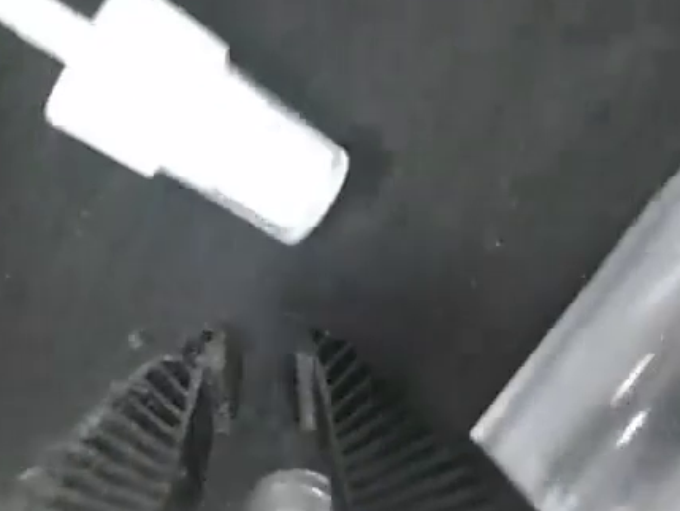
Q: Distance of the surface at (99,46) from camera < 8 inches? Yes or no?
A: yes
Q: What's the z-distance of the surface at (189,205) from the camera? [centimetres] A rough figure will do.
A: 12 centimetres
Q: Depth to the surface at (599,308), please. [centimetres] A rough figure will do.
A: 13 centimetres
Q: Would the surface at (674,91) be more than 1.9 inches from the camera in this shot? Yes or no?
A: yes
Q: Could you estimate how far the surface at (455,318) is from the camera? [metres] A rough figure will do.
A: 0.13 metres
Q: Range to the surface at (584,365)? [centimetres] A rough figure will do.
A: 13 centimetres
